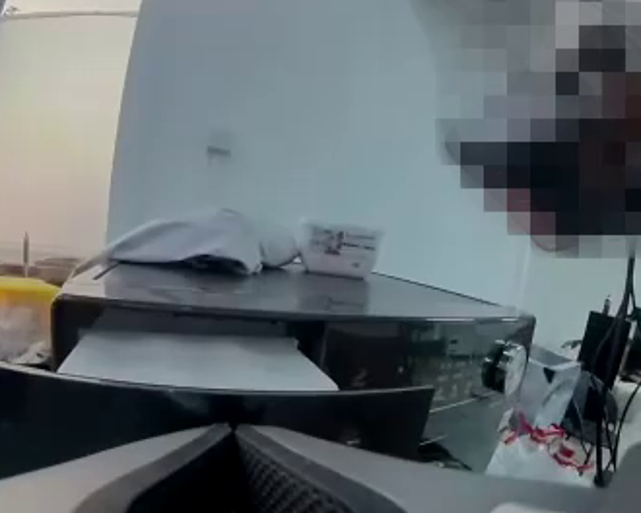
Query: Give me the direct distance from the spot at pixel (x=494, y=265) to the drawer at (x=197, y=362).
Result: ~197.4 cm
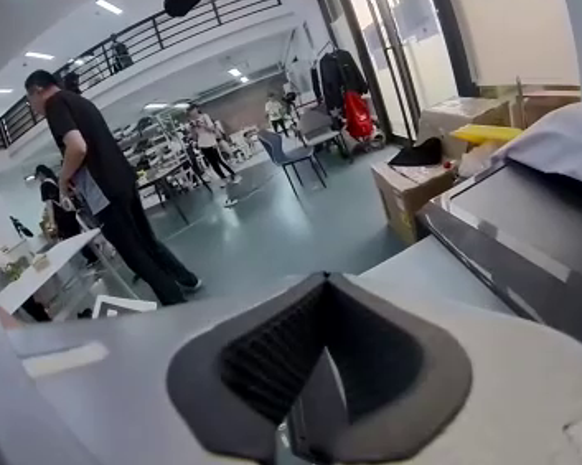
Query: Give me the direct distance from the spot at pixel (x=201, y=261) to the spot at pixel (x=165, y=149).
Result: ~328.9 cm
